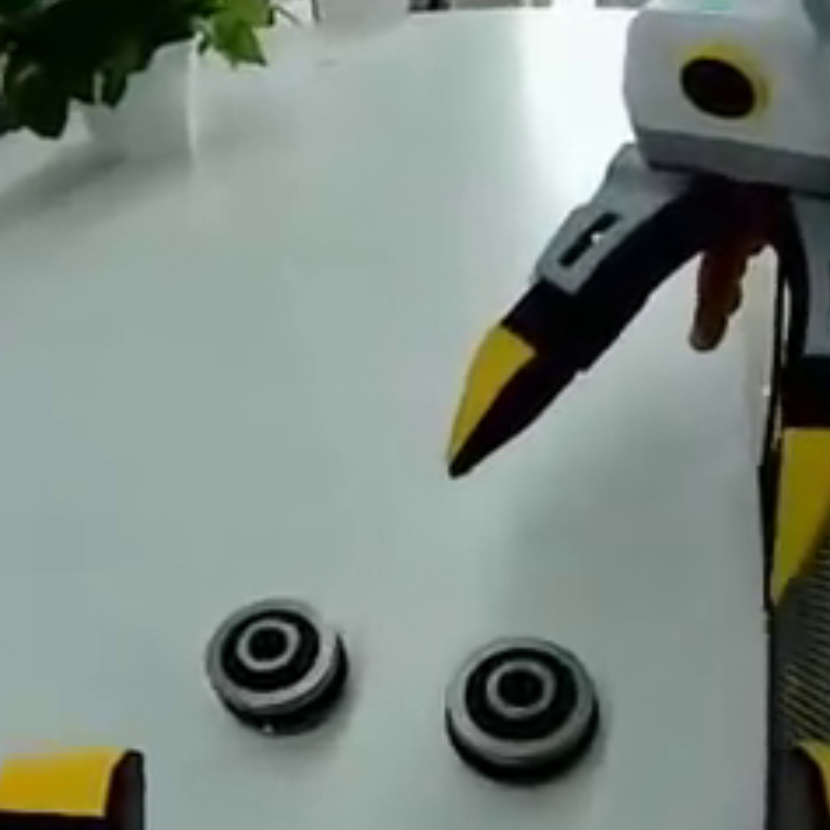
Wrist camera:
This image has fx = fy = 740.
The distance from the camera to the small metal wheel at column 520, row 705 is 19 cm.
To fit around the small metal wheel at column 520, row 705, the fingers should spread 4 cm.
